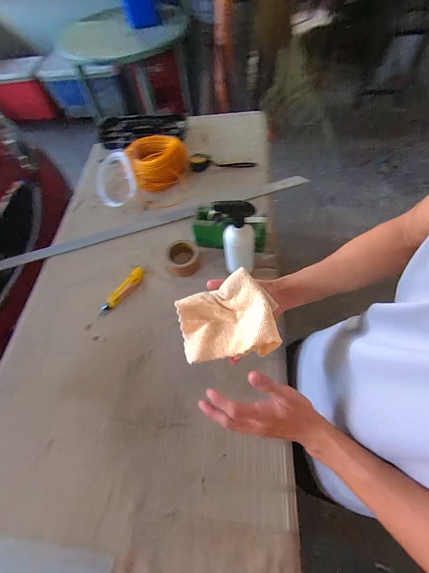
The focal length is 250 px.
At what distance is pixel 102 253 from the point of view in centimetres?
75.9

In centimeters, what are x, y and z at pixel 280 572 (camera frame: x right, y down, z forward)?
(10.9, 46.9, 41.0)

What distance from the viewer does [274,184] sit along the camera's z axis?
2.778 feet

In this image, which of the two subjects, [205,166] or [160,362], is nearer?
[160,362]

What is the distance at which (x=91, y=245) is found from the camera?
0.791m

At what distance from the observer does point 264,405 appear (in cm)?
32.3

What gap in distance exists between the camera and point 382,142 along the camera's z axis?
853 mm

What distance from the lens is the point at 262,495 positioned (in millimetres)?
459

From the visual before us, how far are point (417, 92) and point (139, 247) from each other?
105.9 cm

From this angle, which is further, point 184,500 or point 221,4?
point 221,4

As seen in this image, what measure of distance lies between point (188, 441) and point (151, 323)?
28.3cm

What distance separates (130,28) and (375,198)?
2.108 metres

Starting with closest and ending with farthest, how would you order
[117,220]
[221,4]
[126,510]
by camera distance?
[126,510]
[117,220]
[221,4]

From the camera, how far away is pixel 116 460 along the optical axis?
0.516 metres

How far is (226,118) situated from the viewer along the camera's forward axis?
104.9cm

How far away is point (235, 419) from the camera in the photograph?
1.047ft

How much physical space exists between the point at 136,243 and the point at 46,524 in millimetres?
661

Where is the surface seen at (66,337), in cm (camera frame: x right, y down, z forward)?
(-38.4, 13.4, 64.8)

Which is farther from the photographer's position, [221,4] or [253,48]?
[253,48]

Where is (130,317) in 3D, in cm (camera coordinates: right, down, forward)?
(-22.4, 8.3, 66.3)

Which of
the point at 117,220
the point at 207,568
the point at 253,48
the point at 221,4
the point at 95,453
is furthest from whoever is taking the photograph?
the point at 253,48

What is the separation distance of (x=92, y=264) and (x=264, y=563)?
0.766 metres

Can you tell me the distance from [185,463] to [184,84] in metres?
2.781
